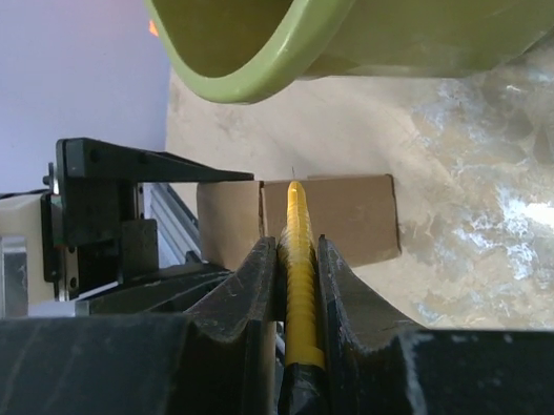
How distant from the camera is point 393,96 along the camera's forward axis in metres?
0.290

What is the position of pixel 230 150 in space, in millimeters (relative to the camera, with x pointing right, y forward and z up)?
(-56, 514, 70)

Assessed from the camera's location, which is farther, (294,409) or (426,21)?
(426,21)

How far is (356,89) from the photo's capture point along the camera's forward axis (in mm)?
319

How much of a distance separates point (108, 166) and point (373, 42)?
0.579 feet

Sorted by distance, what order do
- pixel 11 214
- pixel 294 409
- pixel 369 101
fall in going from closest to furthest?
1. pixel 294 409
2. pixel 11 214
3. pixel 369 101

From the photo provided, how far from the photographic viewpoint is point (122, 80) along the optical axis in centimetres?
65.6

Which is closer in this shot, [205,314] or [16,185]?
[205,314]

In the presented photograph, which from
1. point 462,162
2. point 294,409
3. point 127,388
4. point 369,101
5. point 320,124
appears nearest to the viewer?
point 127,388

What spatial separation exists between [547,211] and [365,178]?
0.113 m

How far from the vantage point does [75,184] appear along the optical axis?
241 mm

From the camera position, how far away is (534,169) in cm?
21.4

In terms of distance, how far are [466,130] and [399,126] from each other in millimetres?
53

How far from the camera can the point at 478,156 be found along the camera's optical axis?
240 mm

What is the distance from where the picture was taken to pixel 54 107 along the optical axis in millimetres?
630

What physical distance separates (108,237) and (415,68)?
0.207 meters

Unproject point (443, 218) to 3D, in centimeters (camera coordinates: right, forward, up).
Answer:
(11.0, 26.7, -0.7)

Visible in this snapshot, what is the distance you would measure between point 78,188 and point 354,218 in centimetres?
17.3

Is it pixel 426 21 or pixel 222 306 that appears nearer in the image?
pixel 222 306

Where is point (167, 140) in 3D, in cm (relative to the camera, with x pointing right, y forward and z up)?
(-18.3, 70.5, 11.4)

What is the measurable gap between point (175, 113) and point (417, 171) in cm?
47.9

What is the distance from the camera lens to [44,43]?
58.4 cm

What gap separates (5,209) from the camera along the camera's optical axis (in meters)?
0.204
